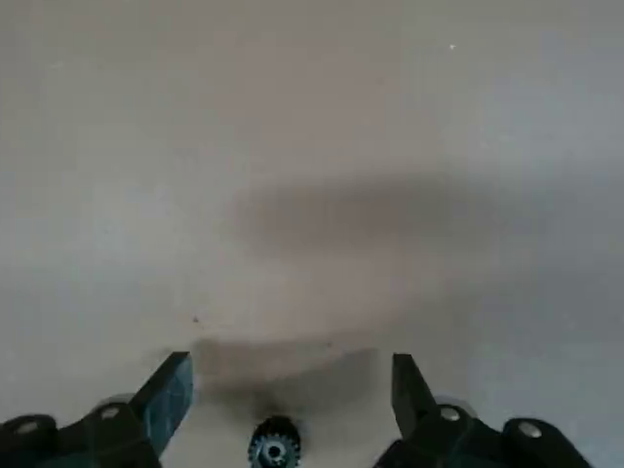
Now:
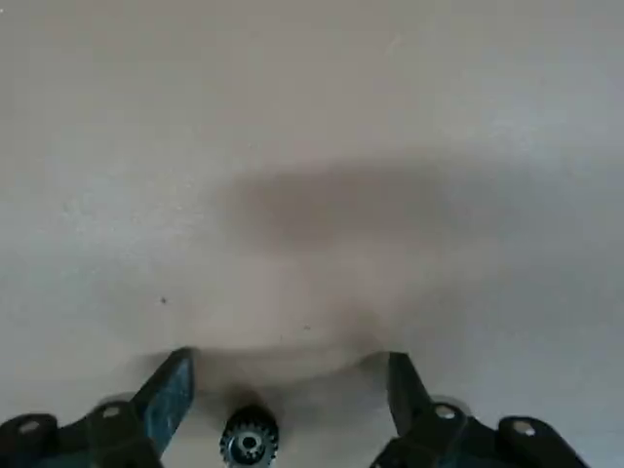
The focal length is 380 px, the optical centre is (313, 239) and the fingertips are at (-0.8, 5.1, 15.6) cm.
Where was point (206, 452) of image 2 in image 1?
[234, 459]
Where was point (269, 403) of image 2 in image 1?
[291, 413]
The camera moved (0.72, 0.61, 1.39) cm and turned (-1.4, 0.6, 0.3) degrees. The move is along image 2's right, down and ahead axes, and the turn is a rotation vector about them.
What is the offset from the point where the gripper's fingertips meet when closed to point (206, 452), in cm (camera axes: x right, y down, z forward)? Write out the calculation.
In image 1: (234, 459)
Lens distortion: small
Corrected for the turn = (234, 459) rotated by (1.4, -0.6, -0.3) degrees = (232, 448)
Disparity in x = 232 − 206 = 26 px
Pixels from centre = 232 − 313 = -81 px
Depth = (focal length × move right − pixels from centre × move ahead) / disparity = (380 × 0.72 − (-81) × 1.39) / 26 = (273.6 − (-112.59)) / 26 = 386.19 / 26 = 14.9 cm
Right of the camera ≈ -4.3 cm
Down from the camera ≈ 8.5 cm
Offset = (right, down, depth) − fingertips = (-4.3, 8.5, 14.9) − (-0.8, 5.1, 15.6) = (-3.5, 3.4, -0.7) cm
Would closing now pinch that exact spot? no
